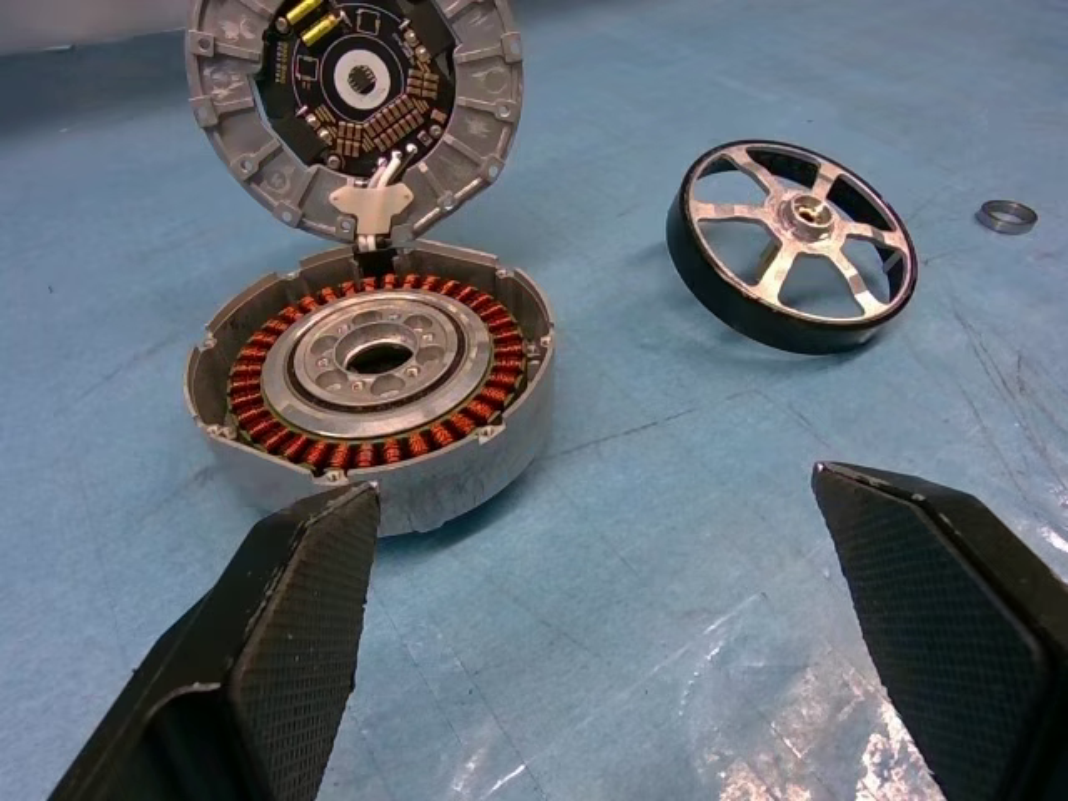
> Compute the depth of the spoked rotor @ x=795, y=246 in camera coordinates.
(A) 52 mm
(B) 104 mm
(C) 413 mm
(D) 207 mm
(D)
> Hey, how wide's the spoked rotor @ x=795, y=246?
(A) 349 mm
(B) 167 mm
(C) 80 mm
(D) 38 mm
(C)
